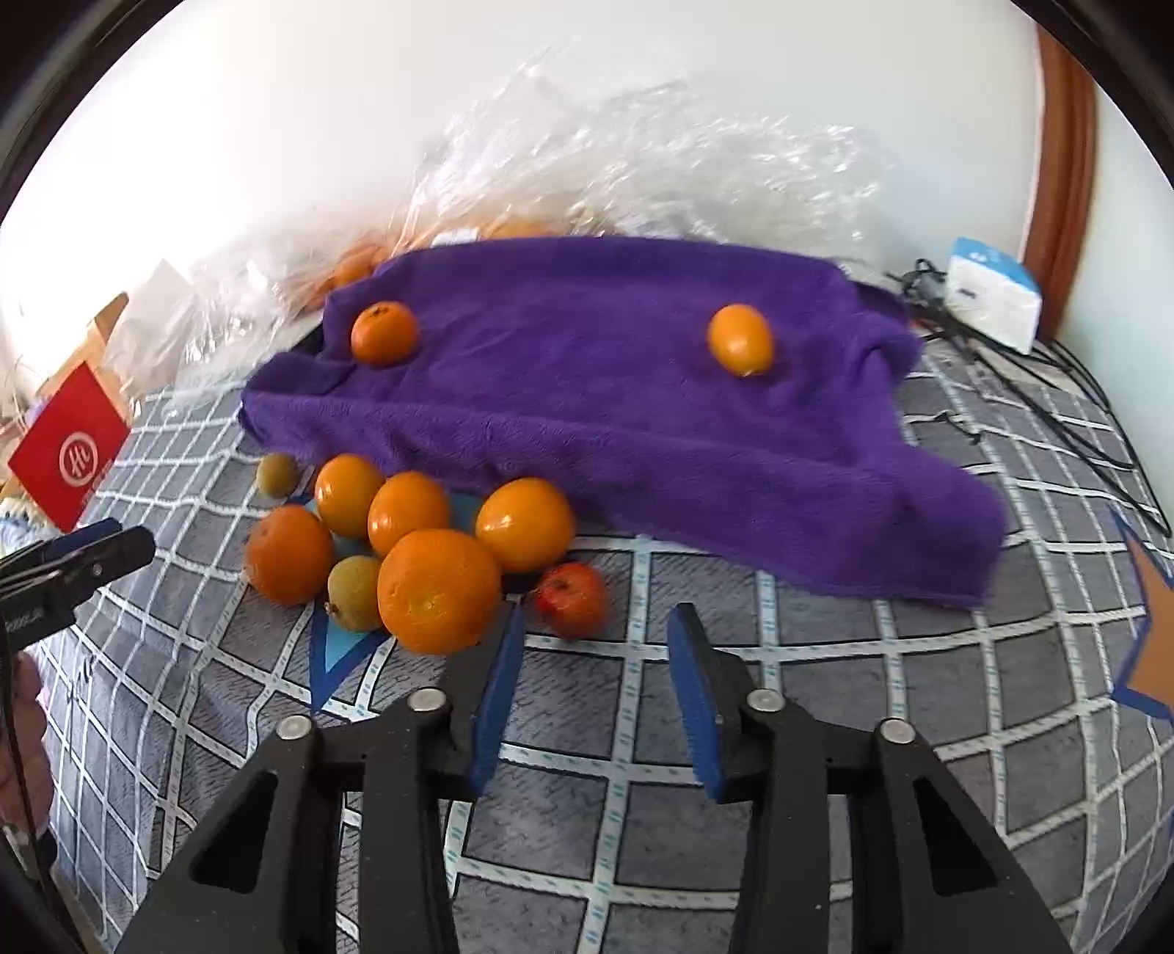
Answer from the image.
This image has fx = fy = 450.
Question: Of the two objects the round orange seen at column 438, row 577 and the small red fruit seen at column 569, row 594, which is shorter lengthwise in real life?
Answer: small red fruit

Question: The round orange seen at column 438, row 577 doesn't move, so does the purple towel seen at column 564, row 362 have to travel farther from the camera or closer to the camera to get to it?
Answer: closer

Question: is the purple towel seen at column 564, row 362 farther from the camera than the grey checked cover seen at column 593, row 842 or closer? one word please
Answer: farther

Question: From where the camera sits, is the purple towel seen at column 564, row 362 farther or closer than the small red fruit seen at column 569, row 594?
Answer: farther

